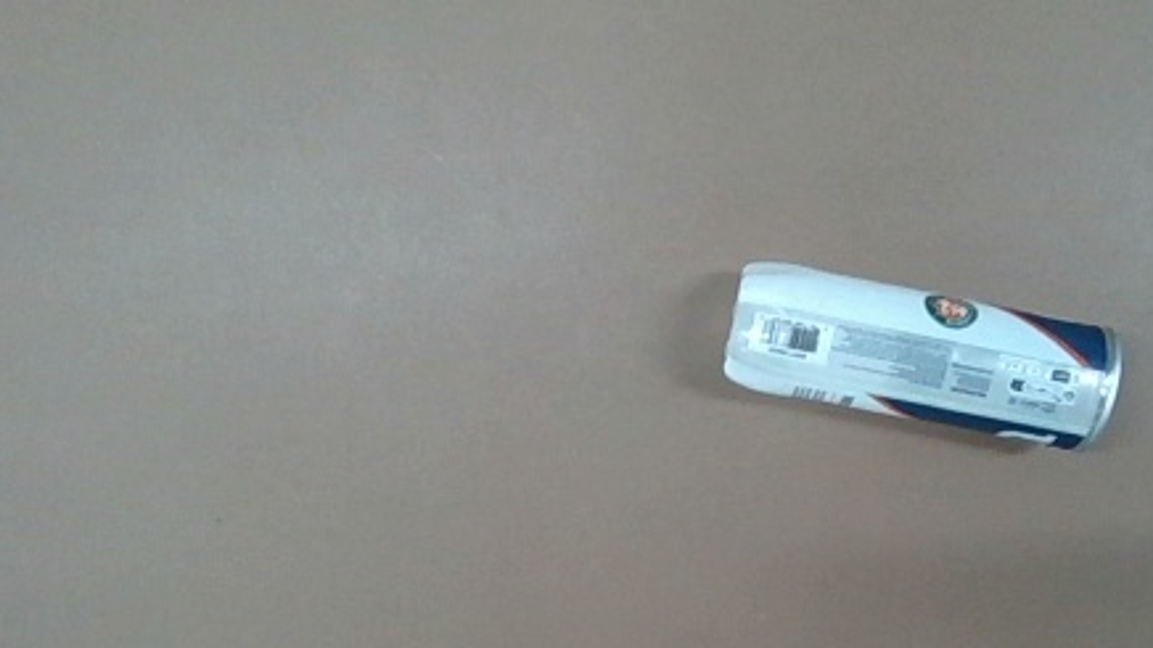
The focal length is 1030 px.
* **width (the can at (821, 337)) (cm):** 7.1
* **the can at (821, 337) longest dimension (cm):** 21.4
